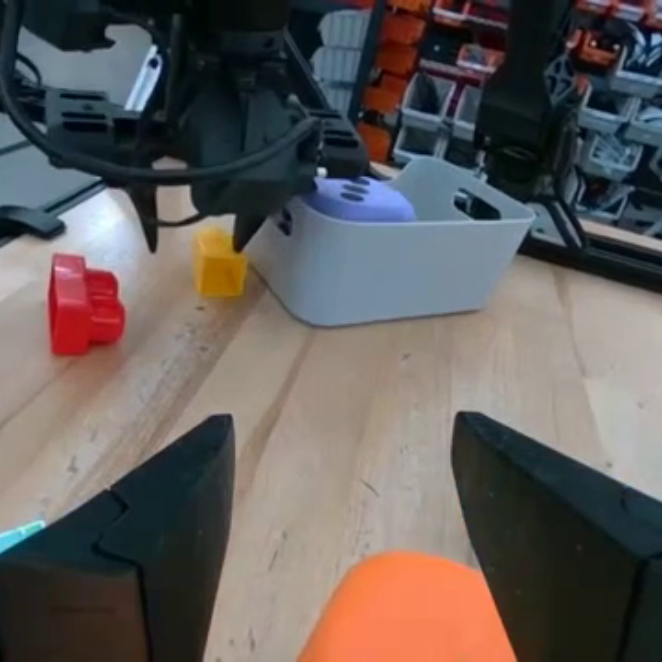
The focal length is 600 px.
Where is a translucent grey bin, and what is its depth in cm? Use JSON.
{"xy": [352, 273], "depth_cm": 38.5}
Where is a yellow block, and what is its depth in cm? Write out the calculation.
Position in the image: (217, 263)
Edges: (219, 228), (219, 295)
Apparent size = 295 - 228 = 67 px
Physical size ≈ 4.7 cm
Distance = focal length · physical size / apparent size = 600 · 4.7 / 67 = 42.1 cm
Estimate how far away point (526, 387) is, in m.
0.40
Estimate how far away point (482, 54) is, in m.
2.09
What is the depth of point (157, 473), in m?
0.08
